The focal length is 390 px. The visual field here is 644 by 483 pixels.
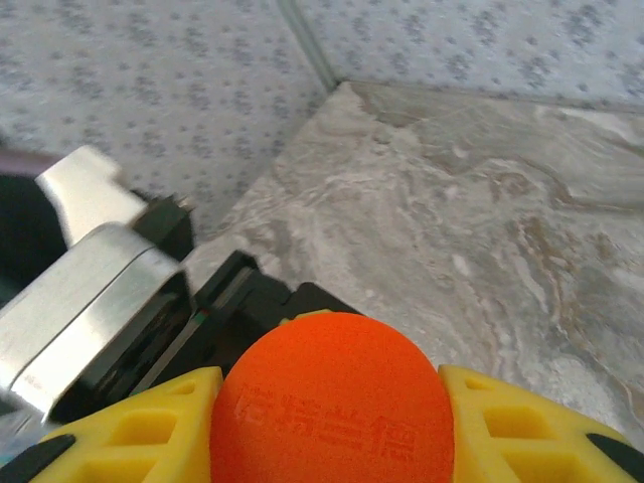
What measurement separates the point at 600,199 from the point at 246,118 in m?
0.598

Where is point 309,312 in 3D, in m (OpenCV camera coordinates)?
(-0.005, 0.026, 0.147)

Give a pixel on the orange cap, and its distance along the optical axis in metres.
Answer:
(332, 403), 0.076 metres

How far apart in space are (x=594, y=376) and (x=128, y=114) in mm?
702

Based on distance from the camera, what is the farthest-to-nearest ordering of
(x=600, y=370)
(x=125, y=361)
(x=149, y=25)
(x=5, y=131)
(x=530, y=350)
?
(x=149, y=25) → (x=5, y=131) → (x=530, y=350) → (x=600, y=370) → (x=125, y=361)

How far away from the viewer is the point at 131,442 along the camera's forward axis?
0.061m

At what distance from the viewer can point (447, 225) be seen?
1.603 feet

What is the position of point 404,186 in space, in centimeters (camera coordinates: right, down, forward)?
(11.5, -7.9, 55.9)

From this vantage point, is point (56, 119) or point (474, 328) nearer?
point (474, 328)

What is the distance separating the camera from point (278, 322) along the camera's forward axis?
0.145 m

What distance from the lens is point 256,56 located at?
730 mm

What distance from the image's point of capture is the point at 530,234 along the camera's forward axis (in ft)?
1.413

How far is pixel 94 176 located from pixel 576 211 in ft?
1.505

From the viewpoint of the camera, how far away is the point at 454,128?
0.575m

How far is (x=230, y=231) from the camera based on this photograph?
0.699 m

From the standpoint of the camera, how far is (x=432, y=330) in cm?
42.5

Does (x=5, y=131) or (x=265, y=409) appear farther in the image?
(x=5, y=131)

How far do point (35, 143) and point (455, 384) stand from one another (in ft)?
2.238
